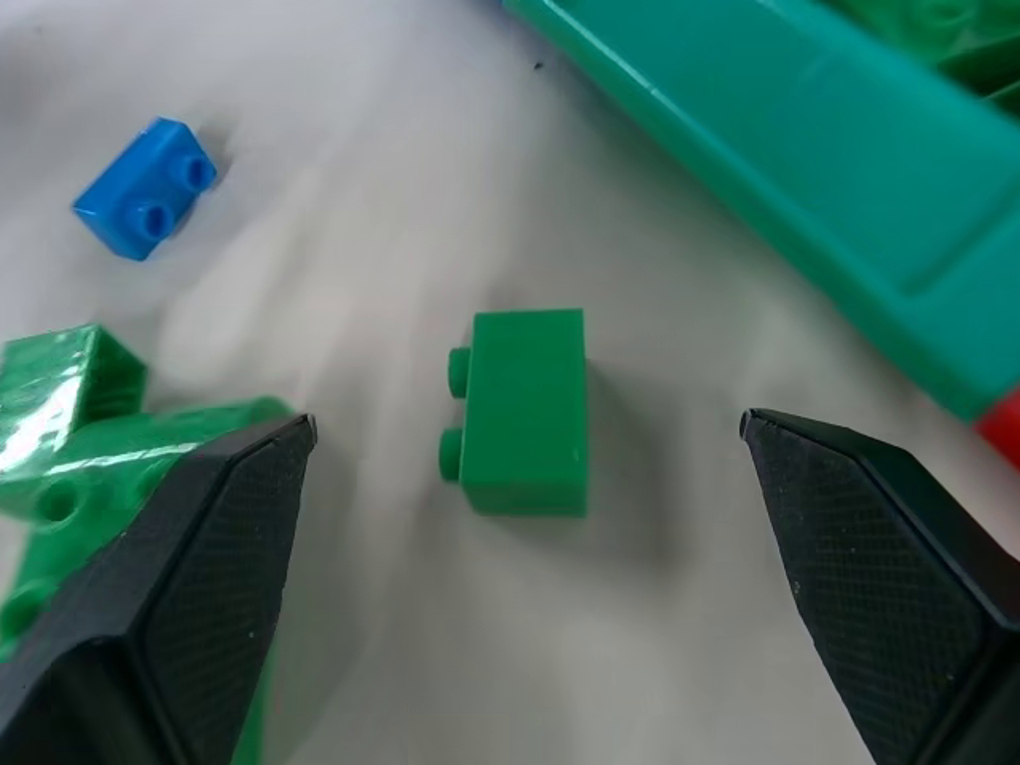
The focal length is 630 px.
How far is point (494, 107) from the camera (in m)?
0.153
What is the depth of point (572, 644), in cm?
9.5
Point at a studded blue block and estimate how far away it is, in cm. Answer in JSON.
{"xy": [136, 203], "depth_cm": 13.7}
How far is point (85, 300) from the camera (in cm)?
14.5
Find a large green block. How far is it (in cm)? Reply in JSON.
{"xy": [518, 453], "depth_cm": 9.1}
